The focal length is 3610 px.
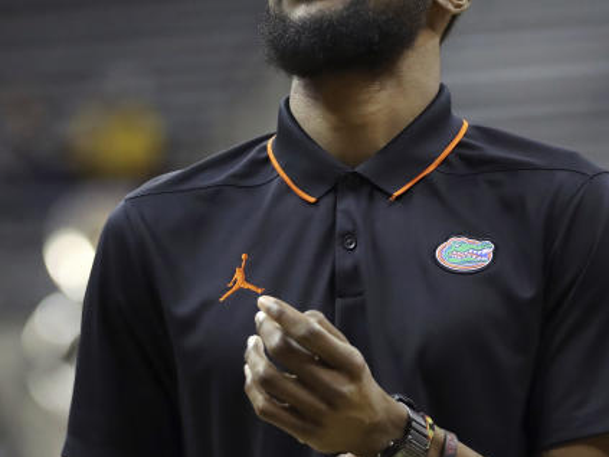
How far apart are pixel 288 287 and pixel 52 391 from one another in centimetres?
2234

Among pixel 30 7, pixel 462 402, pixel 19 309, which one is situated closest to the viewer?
pixel 462 402

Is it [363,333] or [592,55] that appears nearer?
[363,333]

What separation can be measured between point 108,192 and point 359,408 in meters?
24.1

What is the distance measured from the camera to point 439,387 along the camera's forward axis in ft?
14.3

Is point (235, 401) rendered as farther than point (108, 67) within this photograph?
No

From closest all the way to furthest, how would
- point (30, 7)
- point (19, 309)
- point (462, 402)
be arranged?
point (462, 402), point (19, 309), point (30, 7)

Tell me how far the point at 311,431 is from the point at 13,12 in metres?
34.2

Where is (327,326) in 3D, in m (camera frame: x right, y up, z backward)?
(0.02, -0.10, -3.82)

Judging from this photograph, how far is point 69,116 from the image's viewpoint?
111 feet

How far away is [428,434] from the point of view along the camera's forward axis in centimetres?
400

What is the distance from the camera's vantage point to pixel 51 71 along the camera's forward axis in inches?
1419

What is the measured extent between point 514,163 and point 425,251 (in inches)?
10.4

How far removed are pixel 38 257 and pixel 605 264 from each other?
27435 mm

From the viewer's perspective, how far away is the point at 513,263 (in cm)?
446

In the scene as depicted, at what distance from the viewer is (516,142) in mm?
4794

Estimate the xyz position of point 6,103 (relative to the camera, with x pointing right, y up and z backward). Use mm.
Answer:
(-2626, 1104, -31890)

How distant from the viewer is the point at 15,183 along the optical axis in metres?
30.8

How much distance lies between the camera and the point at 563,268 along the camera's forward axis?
4.50 metres

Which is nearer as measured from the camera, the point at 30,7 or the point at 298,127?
the point at 298,127

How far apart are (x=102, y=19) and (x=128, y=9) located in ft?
1.10

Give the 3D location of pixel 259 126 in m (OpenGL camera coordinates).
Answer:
(-0.42, 0.95, -33.64)

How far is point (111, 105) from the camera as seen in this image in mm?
31391
